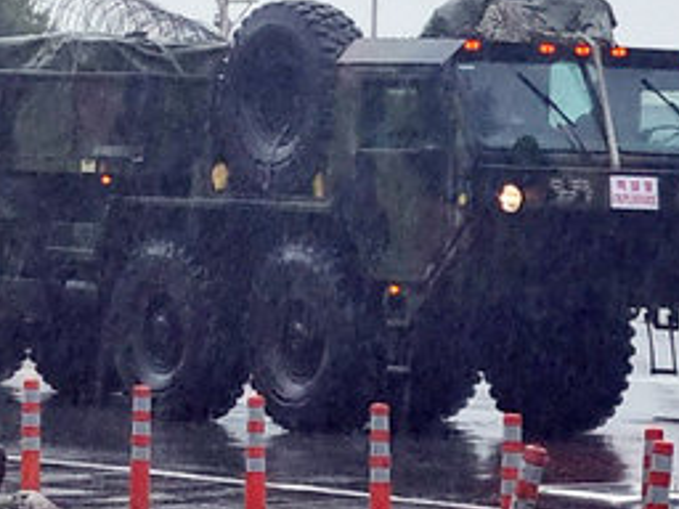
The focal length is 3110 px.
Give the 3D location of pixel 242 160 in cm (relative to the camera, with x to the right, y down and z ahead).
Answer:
(-74, -72, 2379)

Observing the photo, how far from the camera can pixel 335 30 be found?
23.5 meters

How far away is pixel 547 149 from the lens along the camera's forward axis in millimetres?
22559

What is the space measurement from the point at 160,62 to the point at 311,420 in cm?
337

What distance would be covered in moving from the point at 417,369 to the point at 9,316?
409 centimetres

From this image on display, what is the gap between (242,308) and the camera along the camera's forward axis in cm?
2413

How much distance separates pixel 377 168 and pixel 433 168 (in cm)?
48

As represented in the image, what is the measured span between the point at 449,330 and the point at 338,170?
1501mm

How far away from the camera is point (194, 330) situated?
24.0 meters

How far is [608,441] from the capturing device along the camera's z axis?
23.4m

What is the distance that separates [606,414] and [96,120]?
15.4ft

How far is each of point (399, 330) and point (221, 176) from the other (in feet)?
6.81

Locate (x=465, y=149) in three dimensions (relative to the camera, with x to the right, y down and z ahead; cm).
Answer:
(90, -75, 2229)

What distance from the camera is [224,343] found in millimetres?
24024

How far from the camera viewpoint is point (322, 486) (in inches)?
767

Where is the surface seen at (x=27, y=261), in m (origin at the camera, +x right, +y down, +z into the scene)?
(-2.58, 0.06, 25.71)

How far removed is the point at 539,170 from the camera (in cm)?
2236

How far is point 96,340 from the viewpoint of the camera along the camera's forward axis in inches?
1001
